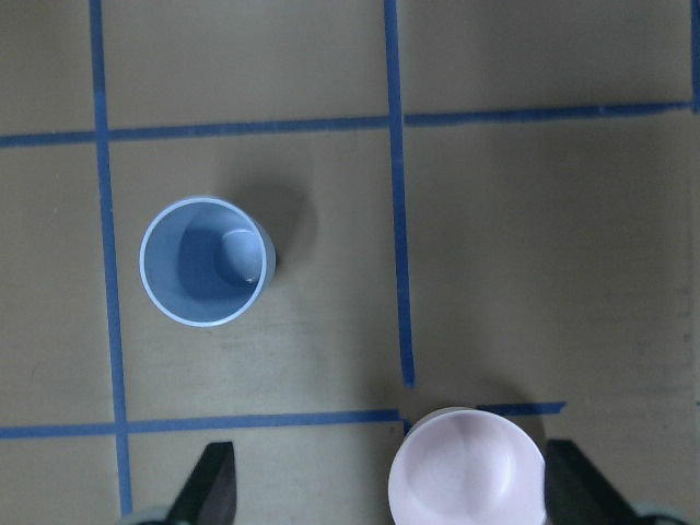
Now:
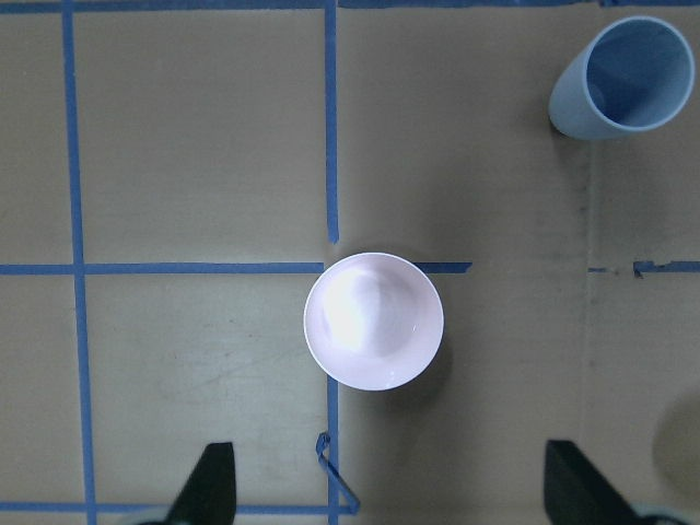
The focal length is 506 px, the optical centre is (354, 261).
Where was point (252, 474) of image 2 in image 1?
out of view
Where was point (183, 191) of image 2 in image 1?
[237, 336]
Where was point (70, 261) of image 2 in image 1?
[111, 420]
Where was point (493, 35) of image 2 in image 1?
[579, 151]
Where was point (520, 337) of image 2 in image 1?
[624, 482]
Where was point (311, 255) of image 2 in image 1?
[384, 402]
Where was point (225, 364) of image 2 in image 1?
out of view
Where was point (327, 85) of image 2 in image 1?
[396, 213]
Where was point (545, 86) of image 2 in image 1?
[638, 204]
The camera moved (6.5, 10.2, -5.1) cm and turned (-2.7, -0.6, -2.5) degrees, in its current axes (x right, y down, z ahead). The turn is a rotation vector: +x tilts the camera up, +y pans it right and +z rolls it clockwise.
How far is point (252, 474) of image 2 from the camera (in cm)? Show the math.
Match in image 1: out of view, so can't triangulate
Depth by eye ≈ 49.1 cm
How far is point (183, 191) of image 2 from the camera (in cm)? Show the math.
Match in image 1: (237, 336)
Lens distortion: small
Corrected for the turn = (237, 336) rotated by (2.7, 0.6, 2.5) degrees = (241, 307)
Disparity in y = 307 - 191 = 116 px
Pixels from centre = 307 - 261 = 46 px
Depth = (focal length · move down - pixels from centre · move ahead) / disparity = (506 · 10.2 - 46 · (-5.1)) / 116 = (5161.2 - (-234.6)) / 116 = 5395.8 / 116 = 46.5 cm
